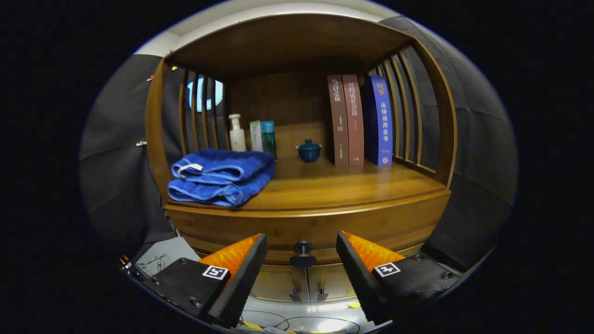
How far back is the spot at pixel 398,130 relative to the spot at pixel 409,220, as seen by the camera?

approximately 0.151 m

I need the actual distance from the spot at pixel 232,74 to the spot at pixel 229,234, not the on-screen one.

approximately 0.531 m

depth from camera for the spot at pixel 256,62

approximately 0.319 m

